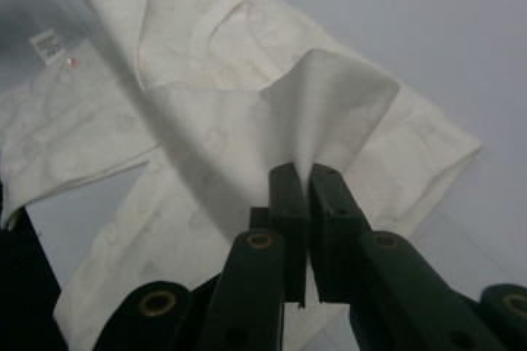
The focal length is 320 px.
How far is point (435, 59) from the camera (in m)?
0.215
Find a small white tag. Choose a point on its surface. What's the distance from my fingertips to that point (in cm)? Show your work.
Where the fingertips would meet: at (298, 193), depth ≈ 11.2 cm
Small white tag: at (46, 41), depth ≈ 27.8 cm
Forward = object depth - fingertip depth = 27.8 - 11.2 = 16.6 cm
Right of the fingertips ≈ -20.9 cm
Down from the fingertips ≈ -12.4 cm
Straight-line distance = sqrt(forward^2 + right^2 + down^2) = sqrt(16.6^2 + (-20.9)^2 + (-12.4)^2) = 29.4 cm
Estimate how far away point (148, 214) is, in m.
0.196
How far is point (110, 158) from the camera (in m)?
0.217
